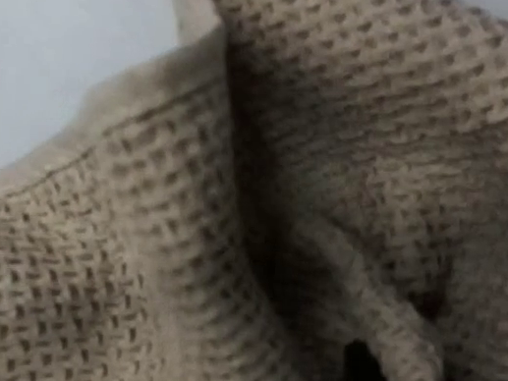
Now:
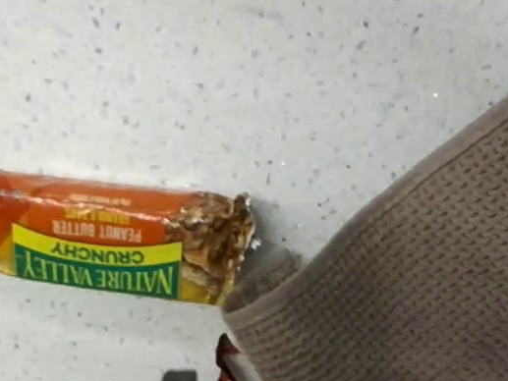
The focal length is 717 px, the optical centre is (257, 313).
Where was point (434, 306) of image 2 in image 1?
out of view
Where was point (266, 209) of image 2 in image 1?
out of view
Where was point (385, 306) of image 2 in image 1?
out of view
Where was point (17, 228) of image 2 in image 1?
out of view
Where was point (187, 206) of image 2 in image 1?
out of view
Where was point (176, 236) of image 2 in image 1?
out of view
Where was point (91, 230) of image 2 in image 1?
out of view
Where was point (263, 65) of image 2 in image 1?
out of view
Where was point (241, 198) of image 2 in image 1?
out of view
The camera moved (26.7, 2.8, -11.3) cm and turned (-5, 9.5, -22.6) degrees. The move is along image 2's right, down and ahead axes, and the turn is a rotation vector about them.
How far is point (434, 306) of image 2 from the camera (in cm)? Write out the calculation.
Match in image 1: out of view, so can't triangulate
Depth by eye ≈ 28.2 cm
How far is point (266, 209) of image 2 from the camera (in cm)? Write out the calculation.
Match in image 1: out of view, so can't triangulate
Depth by eye ≈ 29.8 cm
